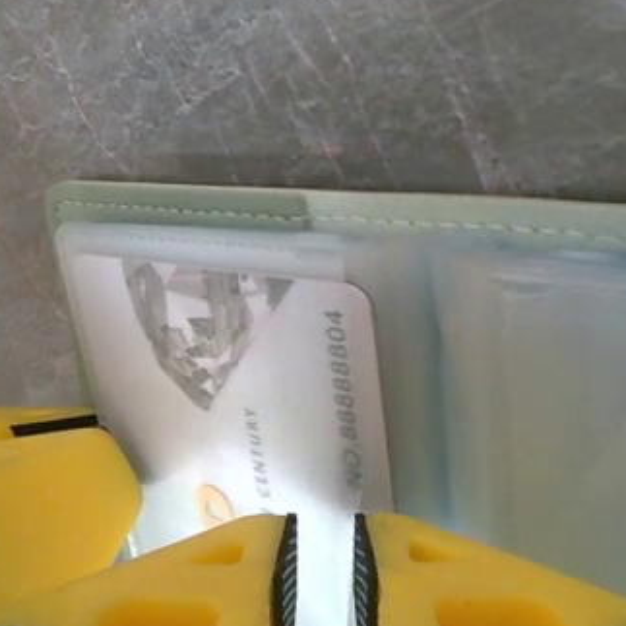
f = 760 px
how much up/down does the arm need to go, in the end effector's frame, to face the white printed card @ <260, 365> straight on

Up 1.2 cm.

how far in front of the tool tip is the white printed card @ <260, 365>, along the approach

2.2 cm.

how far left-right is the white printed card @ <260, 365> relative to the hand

Left 0.9 cm.

